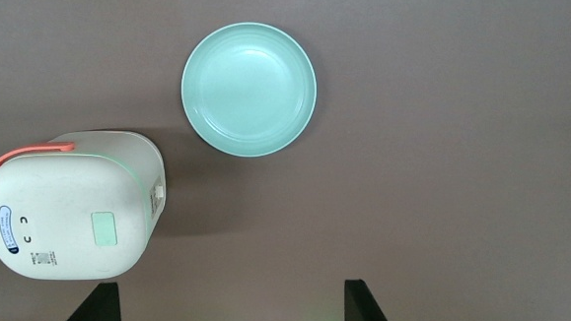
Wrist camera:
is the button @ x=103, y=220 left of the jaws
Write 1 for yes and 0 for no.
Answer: 1
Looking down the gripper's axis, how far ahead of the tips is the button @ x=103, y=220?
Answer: It's 0.282 m.
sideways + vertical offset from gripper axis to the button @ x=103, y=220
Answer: Move 0.176 m to the left and 0.070 m down.
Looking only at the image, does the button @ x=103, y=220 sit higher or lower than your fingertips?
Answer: The button @ x=103, y=220 is higher in the image.
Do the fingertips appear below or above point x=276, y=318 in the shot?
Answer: In the shot, the fingertips are above point x=276, y=318.
